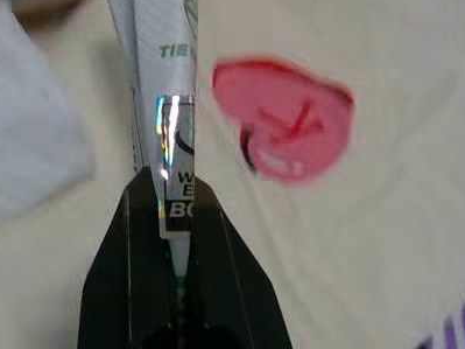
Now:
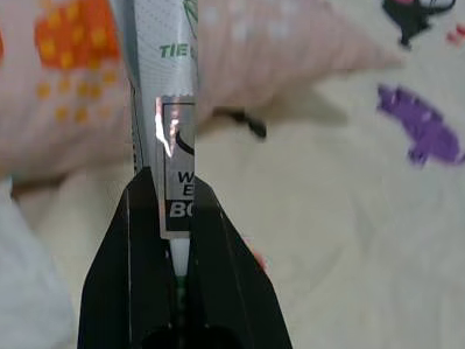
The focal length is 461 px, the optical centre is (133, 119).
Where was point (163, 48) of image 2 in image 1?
moved
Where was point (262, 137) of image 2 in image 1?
out of view
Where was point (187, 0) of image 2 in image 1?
moved
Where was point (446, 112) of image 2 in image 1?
out of view
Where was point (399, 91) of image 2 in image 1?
out of view
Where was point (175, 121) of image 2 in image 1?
moved
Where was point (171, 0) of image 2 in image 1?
moved
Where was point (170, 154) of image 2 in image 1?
moved
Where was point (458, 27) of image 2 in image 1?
out of view
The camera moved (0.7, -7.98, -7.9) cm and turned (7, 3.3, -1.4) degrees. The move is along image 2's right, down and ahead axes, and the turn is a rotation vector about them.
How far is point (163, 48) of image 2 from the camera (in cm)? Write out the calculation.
Match in image 1: it moved, so can't triangulate
Depth by eye ~ 7.2 cm
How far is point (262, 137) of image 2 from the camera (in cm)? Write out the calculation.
Match in image 1: out of view, so can't triangulate
Depth by eye ~ 39.2 cm
